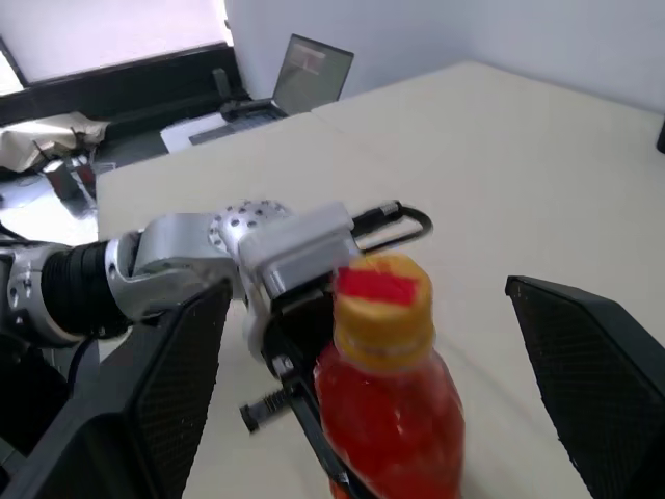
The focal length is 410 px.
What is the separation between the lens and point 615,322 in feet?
0.23

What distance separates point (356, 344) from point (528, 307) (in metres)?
0.04

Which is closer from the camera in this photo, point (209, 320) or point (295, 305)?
point (209, 320)

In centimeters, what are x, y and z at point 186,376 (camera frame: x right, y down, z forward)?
(-2.6, 2.4, 7.6)

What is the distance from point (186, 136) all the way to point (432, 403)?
110.7cm

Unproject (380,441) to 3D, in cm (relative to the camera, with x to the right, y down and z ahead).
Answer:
(1.6, 5.7, 12.1)

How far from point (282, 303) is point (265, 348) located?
35mm

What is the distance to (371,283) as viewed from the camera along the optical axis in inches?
4.40

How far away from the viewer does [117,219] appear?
54.7 centimetres

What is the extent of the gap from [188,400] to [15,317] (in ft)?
0.74

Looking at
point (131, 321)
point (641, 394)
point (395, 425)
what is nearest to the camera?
point (641, 394)

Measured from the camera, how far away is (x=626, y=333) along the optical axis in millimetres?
68

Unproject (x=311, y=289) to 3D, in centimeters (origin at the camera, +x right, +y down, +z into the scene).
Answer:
(-0.7, 1.6, 17.0)

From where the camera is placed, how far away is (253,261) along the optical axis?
156mm

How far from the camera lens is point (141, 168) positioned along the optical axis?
0.66 metres

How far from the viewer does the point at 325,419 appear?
0.13 meters

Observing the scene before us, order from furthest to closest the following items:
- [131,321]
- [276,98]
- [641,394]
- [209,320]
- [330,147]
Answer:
[276,98] → [330,147] → [131,321] → [209,320] → [641,394]

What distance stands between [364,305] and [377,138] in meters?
0.56

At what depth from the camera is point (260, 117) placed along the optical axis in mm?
1130

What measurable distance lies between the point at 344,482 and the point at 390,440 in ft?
0.16

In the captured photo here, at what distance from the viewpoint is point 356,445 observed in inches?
4.86

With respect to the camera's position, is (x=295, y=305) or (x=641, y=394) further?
(x=295, y=305)

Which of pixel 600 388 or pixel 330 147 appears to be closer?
pixel 600 388
